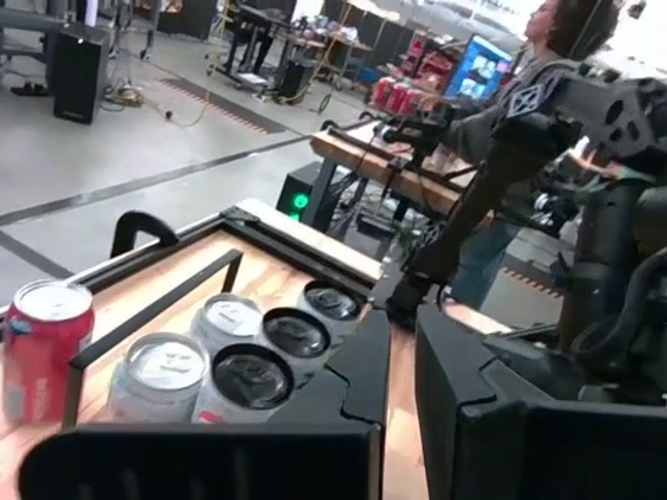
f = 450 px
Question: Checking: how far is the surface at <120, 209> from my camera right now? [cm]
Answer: Roughly 253.7 cm from the viewpoint.

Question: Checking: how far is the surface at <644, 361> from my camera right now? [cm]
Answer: Roughly 26.0 cm from the viewpoint.

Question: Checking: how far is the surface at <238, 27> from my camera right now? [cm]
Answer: Roughly 581.4 cm from the viewpoint.

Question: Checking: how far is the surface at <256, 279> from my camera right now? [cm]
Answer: Roughly 74.6 cm from the viewpoint.

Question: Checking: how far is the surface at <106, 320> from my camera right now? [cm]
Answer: Roughly 55.2 cm from the viewpoint.

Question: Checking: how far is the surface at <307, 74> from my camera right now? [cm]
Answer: Roughly 578.8 cm from the viewpoint.

